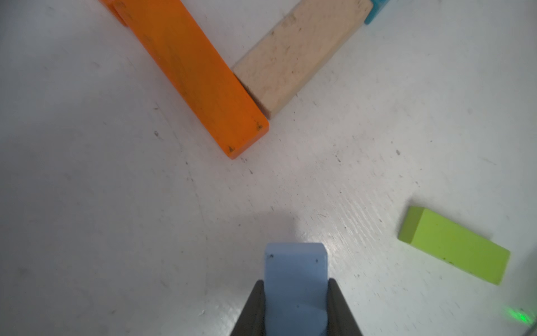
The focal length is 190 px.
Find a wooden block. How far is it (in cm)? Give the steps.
Position in the image: (161, 22)
Opposite edges: (171, 82), (215, 49)
Size in pixels = sqrt((215 - 171)**2 + (82 - 49)**2) = 55 px
True size ~ 2.7 cm
Depth = focal length * true size / size in pixels = 190 * 2.7 / 55 = 9.3 cm
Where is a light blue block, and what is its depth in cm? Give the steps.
Position in the image: (301, 284)
Opposite edges: (264, 289), (327, 289)
Size in pixels = 327 - 264 = 63 px
True size ~ 2.6 cm
Depth = focal length * true size / size in pixels = 190 * 2.6 / 63 = 7.8 cm
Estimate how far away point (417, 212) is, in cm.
12.0
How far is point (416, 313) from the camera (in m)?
0.13
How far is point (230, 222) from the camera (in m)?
0.11
